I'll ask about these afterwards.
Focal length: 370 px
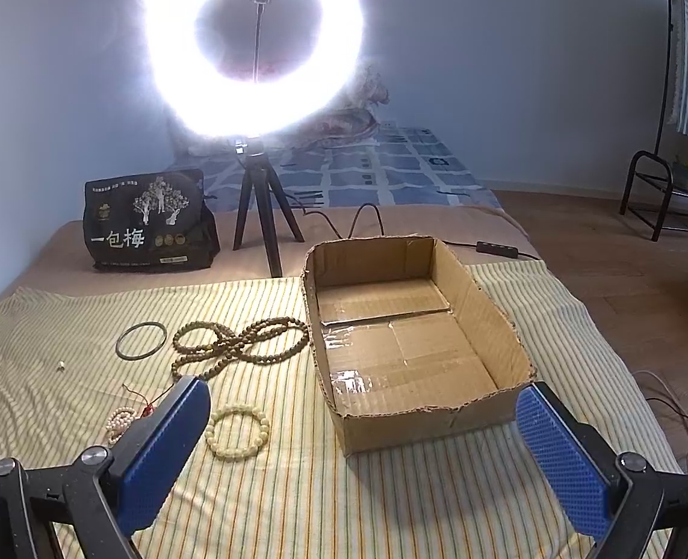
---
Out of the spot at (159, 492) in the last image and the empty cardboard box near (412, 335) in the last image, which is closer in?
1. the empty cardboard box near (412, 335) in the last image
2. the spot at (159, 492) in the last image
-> 2
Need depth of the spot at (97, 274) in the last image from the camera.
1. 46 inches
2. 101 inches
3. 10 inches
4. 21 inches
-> 4
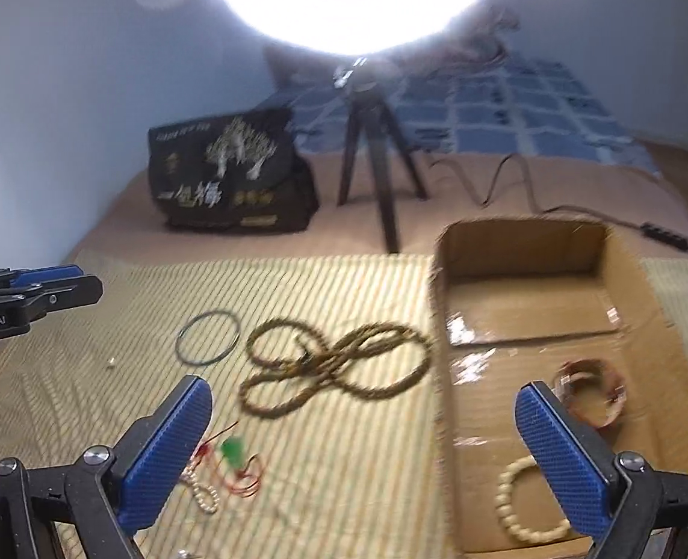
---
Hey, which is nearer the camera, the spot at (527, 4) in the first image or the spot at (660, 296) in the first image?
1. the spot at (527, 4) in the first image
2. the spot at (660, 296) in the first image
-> 2
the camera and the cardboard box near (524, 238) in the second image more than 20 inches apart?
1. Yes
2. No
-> 2
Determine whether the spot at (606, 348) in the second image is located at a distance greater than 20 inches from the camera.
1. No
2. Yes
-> 1
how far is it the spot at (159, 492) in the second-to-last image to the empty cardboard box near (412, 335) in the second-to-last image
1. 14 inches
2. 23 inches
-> 1
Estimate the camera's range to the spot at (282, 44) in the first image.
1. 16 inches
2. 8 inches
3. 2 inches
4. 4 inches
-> 1
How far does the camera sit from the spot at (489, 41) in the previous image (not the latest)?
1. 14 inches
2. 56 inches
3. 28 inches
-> 2
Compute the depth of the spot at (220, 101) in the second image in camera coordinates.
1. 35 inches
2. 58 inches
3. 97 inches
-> 1
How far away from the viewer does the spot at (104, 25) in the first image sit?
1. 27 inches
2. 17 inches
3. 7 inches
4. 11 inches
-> 1
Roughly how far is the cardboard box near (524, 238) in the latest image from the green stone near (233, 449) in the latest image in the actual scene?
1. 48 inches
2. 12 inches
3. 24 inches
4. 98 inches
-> 2
